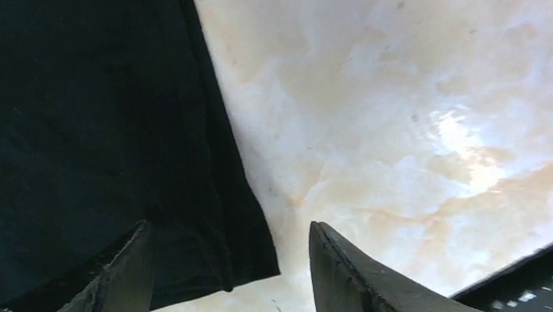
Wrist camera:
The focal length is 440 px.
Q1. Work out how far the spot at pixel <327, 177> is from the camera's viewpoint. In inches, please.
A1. 6.7in

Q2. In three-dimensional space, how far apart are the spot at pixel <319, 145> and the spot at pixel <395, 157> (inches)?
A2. 1.1in

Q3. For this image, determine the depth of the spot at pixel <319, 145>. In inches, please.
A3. 6.6in

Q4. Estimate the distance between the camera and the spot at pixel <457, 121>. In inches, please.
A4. 6.5in

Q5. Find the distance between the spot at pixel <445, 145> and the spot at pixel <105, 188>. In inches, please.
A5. 5.1in

